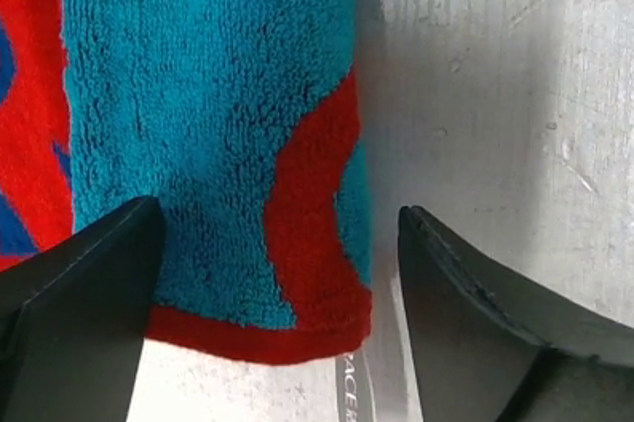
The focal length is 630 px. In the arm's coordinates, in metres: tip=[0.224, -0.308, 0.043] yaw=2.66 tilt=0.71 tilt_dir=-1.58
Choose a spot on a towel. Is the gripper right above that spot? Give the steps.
Towel: pixel (211, 80)
Where the gripper would land: (277, 216)
Offset right in the image ≈ -0.015 m
Offset up in the image ≈ 0.031 m
Image right, in the arm's axes = (cos(yaw), sin(yaw)) = (cos(2.66), sin(2.66)) = (-0.886, 0.463)
Image up, in the arm's axes = (-sin(yaw), cos(yaw)) = (-0.463, -0.886)
Move = offset right × image right + offset up × image up = -0.015 × (-0.886, 0.463) + 0.031 × (-0.463, -0.886) = (-0.001, -0.034) m
Goal = tip + move = (0.224, -0.308) + (-0.001, -0.034) = (0.223, -0.342) m
Distance to move = √((-0.001)² + (-0.034)²) = 0.034 m
Lined up (within 0.02 m)? 0.034 ≥ 0.02, so no
